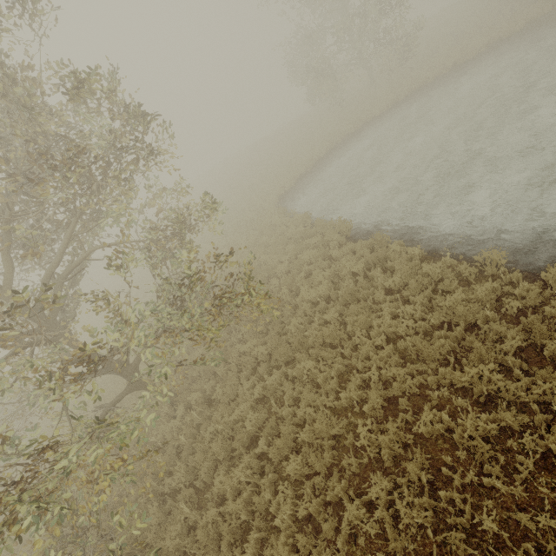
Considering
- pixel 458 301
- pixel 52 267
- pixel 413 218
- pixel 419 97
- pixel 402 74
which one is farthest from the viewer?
pixel 402 74

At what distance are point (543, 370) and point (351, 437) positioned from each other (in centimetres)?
382

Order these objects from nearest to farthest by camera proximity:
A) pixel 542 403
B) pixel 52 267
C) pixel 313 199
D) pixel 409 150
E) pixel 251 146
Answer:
pixel 542 403
pixel 52 267
pixel 409 150
pixel 313 199
pixel 251 146

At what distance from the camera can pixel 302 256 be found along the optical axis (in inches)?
468

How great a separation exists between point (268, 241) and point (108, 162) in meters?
8.99

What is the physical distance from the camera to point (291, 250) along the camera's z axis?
505 inches

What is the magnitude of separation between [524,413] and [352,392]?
10.2ft

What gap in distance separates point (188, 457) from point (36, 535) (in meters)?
3.47

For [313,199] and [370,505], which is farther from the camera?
[313,199]

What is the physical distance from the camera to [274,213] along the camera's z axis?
1816cm

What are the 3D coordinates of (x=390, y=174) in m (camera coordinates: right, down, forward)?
(5.75, -5.30, 14.20)

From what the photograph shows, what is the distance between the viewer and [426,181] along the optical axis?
39.6 ft

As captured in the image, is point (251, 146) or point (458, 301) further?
point (251, 146)

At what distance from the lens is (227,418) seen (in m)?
8.02

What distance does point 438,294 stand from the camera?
7336 millimetres

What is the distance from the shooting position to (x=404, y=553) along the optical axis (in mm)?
4586

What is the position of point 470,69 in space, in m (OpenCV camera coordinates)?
(12.22, -13.27, 17.66)

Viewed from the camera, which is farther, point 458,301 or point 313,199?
point 313,199

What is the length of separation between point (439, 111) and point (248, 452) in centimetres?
1949

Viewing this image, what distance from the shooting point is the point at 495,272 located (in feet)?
23.1

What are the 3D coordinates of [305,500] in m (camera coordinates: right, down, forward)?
(0.55, 4.46, 5.57)

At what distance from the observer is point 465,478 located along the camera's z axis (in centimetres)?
470
